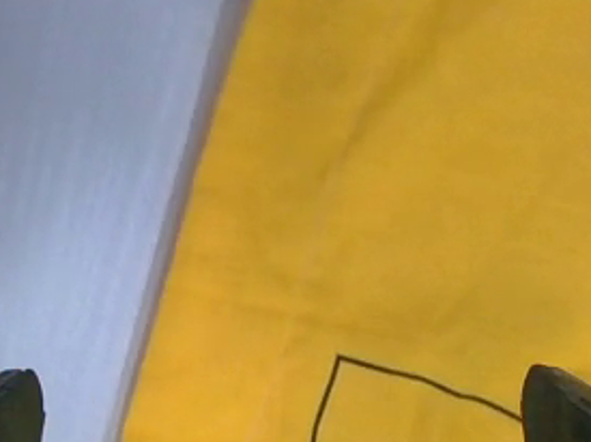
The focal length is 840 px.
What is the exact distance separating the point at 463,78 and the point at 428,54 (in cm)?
1.4

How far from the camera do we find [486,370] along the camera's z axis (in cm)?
28.9

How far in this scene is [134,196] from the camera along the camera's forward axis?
23.2cm

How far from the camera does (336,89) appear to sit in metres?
0.24

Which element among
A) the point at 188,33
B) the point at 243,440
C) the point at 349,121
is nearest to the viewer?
the point at 188,33

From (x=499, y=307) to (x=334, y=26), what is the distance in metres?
0.11

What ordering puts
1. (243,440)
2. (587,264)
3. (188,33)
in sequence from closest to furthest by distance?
(188,33)
(243,440)
(587,264)

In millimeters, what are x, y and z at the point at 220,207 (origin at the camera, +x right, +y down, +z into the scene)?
(-21, -4, 240)

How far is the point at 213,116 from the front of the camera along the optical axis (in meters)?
0.23

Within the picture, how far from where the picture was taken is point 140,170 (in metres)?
0.23

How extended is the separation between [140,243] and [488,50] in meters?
0.12

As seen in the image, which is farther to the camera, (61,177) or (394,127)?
(394,127)

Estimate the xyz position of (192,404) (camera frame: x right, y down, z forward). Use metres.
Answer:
(-0.032, 0.057, 0.256)

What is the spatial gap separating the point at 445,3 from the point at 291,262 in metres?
0.09

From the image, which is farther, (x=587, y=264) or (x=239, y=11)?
(x=587, y=264)

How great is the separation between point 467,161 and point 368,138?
0.04m

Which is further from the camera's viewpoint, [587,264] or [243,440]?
[587,264]

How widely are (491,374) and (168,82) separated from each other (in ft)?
0.49

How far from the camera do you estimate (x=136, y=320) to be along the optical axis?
0.24 m

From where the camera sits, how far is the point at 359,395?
0.901 feet

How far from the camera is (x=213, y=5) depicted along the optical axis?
224 millimetres

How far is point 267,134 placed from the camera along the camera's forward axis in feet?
0.78

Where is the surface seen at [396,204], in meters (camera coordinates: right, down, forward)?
(0.031, -0.005, 0.258)
